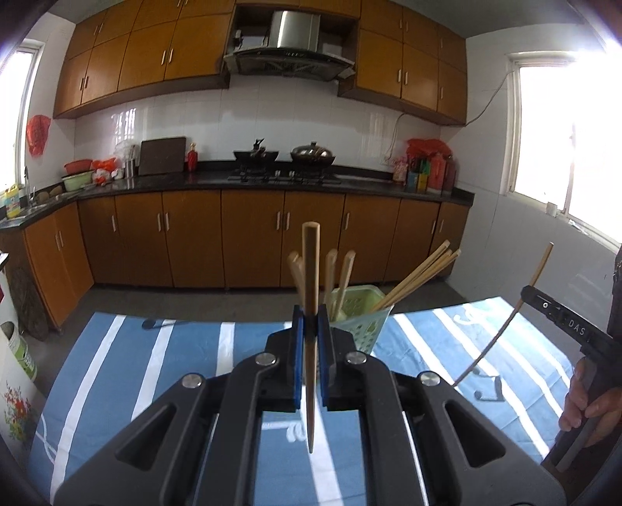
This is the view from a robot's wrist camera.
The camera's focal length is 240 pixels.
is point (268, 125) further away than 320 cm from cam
No.
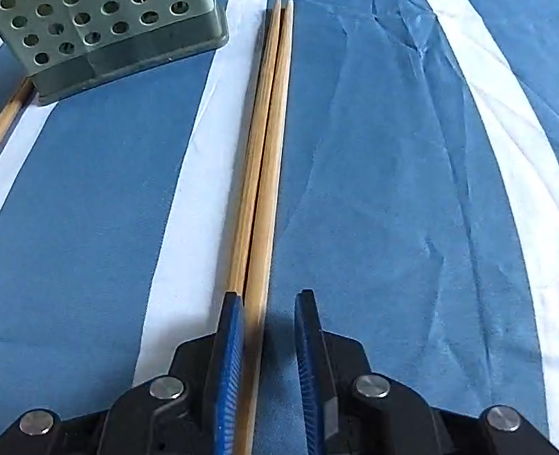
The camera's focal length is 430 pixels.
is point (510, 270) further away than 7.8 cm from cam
Yes.
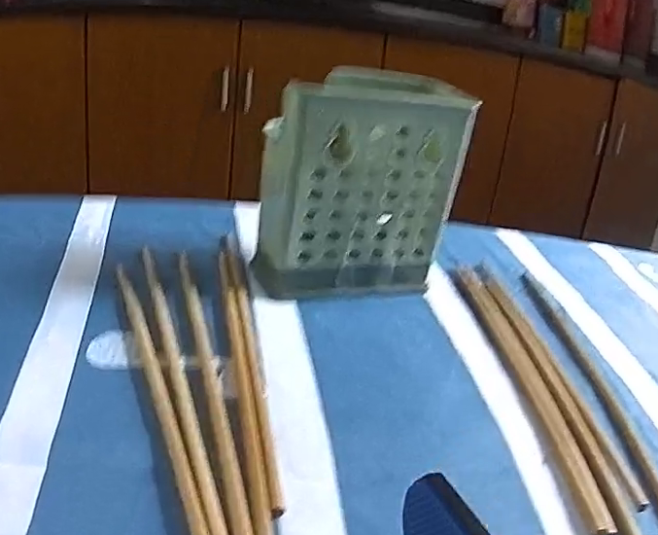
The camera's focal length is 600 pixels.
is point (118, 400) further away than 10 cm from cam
Yes.
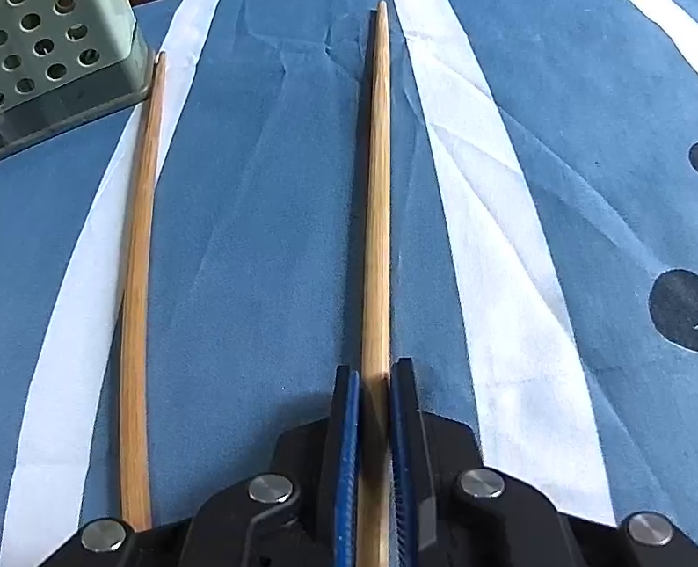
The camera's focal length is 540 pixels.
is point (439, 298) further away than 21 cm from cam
No.
